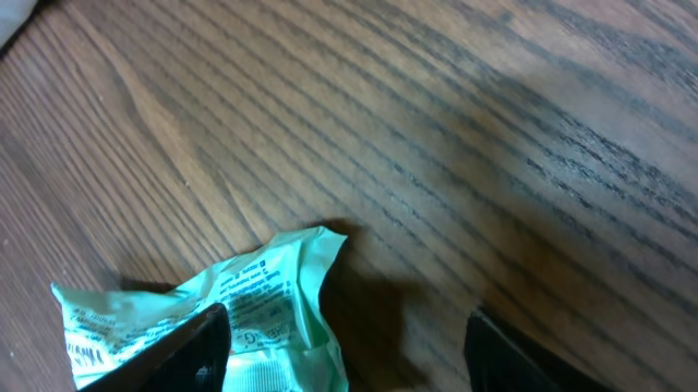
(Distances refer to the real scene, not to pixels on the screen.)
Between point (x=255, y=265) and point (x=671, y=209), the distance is 4.4 inches.
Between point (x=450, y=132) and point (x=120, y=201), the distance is 5.5 inches.
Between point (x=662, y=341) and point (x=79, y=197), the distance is 8.7 inches.
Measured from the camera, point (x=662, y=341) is 3.7 inches away.
